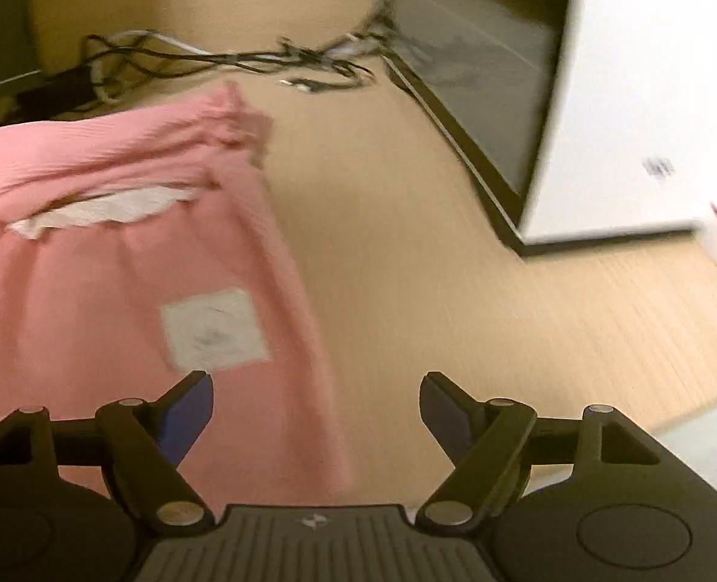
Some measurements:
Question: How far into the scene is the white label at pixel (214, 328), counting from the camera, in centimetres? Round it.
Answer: Around 24 centimetres.

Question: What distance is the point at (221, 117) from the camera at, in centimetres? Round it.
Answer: Around 34 centimetres.

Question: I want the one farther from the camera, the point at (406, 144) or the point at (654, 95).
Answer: The point at (406, 144).

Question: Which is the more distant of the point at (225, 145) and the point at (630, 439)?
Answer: The point at (225, 145).

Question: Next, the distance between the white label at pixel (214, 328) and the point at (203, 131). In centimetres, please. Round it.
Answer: Around 17 centimetres.

